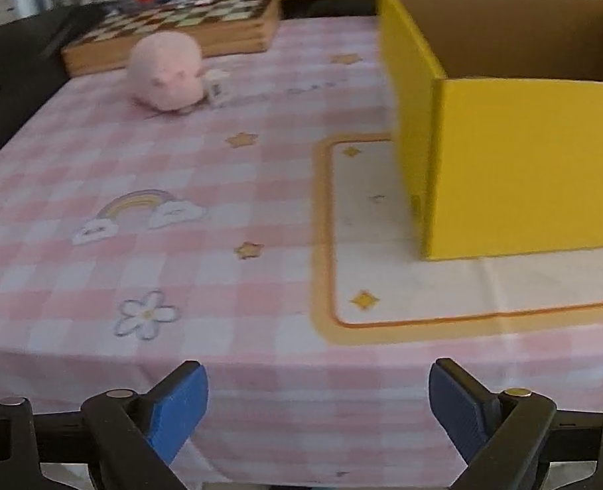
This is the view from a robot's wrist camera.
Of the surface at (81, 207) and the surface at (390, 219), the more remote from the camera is the surface at (81, 207).
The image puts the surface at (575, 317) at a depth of 0.252 m.
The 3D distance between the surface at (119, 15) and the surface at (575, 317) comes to 0.744 m.
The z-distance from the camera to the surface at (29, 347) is 0.274 m.
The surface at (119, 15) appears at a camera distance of 0.688 m.
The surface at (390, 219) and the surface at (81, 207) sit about 0.246 m from each other.
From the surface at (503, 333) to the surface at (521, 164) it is 0.092 m.
